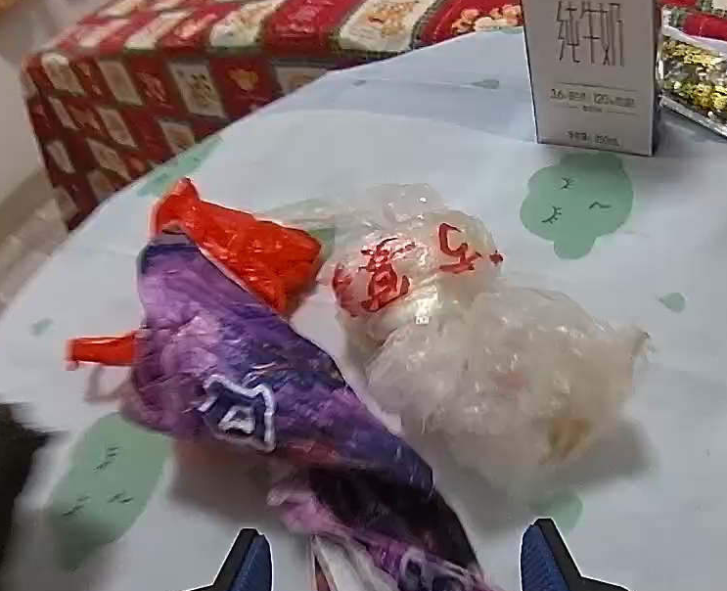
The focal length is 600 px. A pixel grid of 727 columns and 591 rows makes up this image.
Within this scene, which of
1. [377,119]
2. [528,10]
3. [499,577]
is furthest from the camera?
[377,119]

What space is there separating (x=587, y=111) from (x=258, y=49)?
1.357ft

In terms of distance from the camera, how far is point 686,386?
15.8cm

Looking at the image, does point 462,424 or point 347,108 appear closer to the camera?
point 462,424

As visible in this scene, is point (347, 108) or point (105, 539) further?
point (347, 108)

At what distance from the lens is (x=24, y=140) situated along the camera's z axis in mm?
1814

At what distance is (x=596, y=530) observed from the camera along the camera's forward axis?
137 millimetres

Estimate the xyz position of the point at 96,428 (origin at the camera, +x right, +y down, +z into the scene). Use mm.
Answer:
(-101, 47, 209)

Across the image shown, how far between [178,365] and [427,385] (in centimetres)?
6.2

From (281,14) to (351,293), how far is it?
475 millimetres

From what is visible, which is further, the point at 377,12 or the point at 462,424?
the point at 377,12

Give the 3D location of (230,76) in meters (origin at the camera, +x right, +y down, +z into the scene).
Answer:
(-0.145, -0.243, 0.624)

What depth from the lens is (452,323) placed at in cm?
15.2

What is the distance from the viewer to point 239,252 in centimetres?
21.2

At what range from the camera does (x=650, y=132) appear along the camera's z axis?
0.759ft

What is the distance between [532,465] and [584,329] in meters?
0.036

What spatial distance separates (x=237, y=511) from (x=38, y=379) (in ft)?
0.411

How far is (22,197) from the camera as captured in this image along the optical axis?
1.852m

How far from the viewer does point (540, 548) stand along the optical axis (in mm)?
101

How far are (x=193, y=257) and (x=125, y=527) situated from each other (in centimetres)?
9.1

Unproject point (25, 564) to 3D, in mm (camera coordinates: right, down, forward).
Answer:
(-121, 90, 174)

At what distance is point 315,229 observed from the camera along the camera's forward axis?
0.253 metres

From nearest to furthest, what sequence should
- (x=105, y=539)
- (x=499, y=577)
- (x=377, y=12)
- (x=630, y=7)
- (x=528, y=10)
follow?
(x=499, y=577), (x=105, y=539), (x=630, y=7), (x=528, y=10), (x=377, y=12)
